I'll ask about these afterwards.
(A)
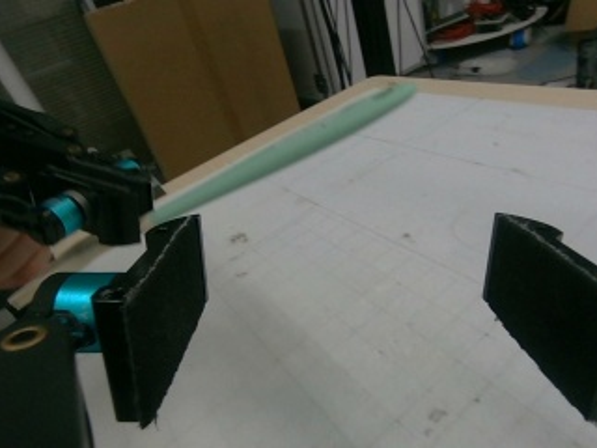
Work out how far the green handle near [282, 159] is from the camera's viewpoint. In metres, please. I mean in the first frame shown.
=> 0.508
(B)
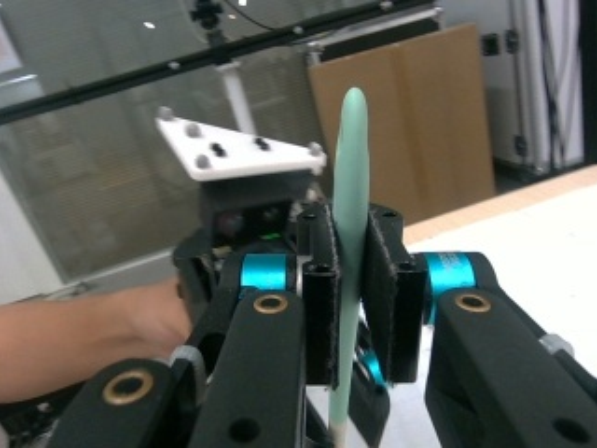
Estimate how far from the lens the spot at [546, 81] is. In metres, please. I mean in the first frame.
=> 2.038
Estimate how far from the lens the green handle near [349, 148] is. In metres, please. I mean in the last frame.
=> 0.092
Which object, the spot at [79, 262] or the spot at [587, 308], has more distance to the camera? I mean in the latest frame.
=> spot at [79, 262]
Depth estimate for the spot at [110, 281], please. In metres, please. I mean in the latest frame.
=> 2.648
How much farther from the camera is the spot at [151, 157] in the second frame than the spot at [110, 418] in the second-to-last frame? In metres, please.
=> 2.276
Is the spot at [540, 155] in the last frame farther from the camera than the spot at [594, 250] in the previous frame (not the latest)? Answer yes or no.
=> yes
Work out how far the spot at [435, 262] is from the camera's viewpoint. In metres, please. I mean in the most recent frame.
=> 0.084
